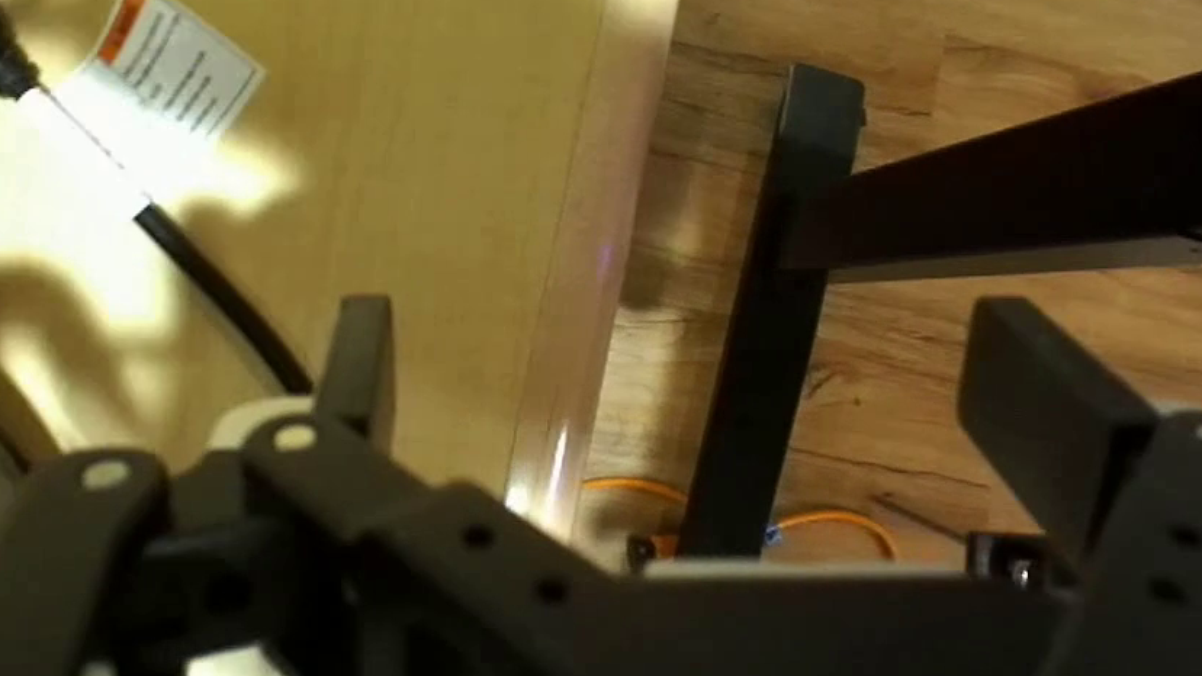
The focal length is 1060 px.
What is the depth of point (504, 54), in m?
0.332
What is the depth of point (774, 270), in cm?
105.1
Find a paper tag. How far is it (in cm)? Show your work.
Position in the image: (167, 79)
Edge pixels: (110, 144), (200, 21)
Span in the image = √((200 - 110)² + (144 - 21)²) = 152 px
Real span ≈ 4.6 cm
Distance = focal length × real span / span in the image = 1060 × 4.6 / 152 = 32.1 cm
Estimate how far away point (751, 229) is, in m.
1.085
